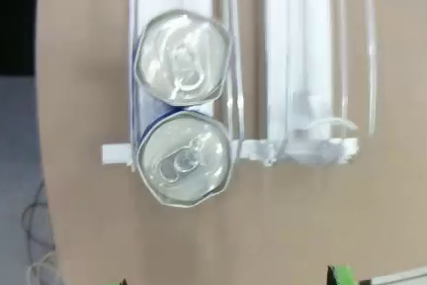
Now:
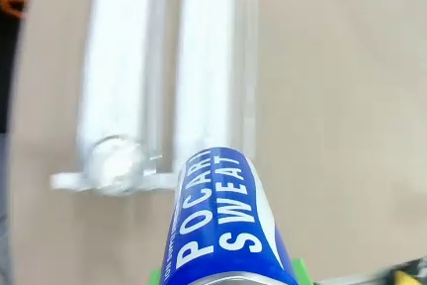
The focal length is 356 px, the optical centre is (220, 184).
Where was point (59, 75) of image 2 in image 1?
[100, 10]
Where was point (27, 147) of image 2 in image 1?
[62, 110]
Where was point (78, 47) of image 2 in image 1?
out of view
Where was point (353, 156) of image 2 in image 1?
out of view
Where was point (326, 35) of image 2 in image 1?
out of view
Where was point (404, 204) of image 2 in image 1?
out of view
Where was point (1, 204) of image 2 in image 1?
hidden
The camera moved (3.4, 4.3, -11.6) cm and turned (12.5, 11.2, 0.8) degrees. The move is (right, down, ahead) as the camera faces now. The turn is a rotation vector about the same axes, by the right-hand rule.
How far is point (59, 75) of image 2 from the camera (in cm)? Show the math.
Same point in image 1: (100, 10)
Lens distortion: too large to triangulate
Depth ≈ 39.9 cm
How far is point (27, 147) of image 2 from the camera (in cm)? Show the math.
Same point in image 1: (62, 110)
Lens distortion: too large to triangulate
Depth ≈ 38.9 cm
